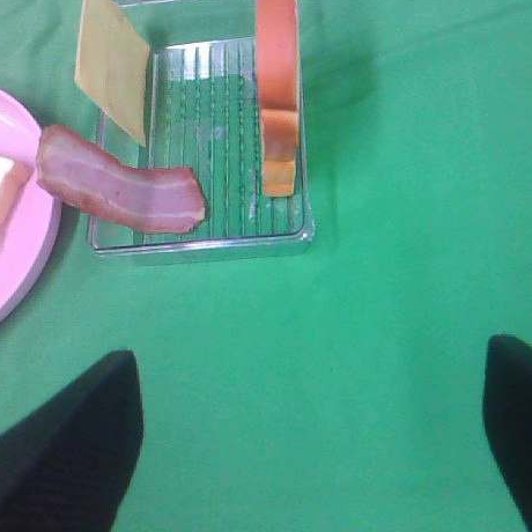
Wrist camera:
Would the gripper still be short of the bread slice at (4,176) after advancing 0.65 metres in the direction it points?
Nope
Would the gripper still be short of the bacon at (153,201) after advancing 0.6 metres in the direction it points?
Nope
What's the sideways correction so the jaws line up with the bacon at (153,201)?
Best guess: 0.093 metres left.
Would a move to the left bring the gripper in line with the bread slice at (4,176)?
Yep
